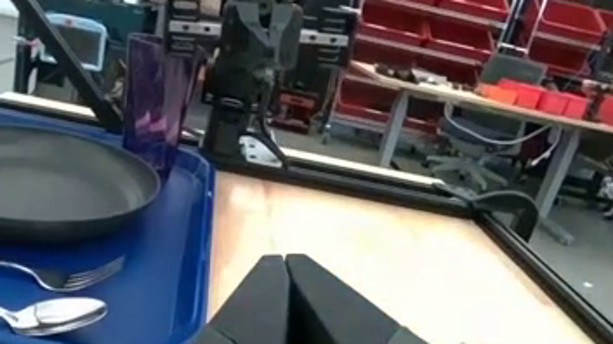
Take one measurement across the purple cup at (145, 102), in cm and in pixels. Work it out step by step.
Physical size: about 7.1 cm
Edge pixels: (123, 97), (184, 113)
Size in the image = sqrt((184 - 123)^2 + (113 - 97)^2) = 63 px
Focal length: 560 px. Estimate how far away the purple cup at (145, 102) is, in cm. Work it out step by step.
Distance from the camera = focal length * physical size / size in the image = 560 * 7.1 / 63 = 63.1 cm
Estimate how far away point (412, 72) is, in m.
3.507
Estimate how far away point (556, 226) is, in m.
3.499
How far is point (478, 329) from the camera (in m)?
0.485
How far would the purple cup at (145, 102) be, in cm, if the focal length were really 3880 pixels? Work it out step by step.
Distance from the camera = focal length * physical size / size in the image = 3880 * 7.1 / 63 = 437.3 cm
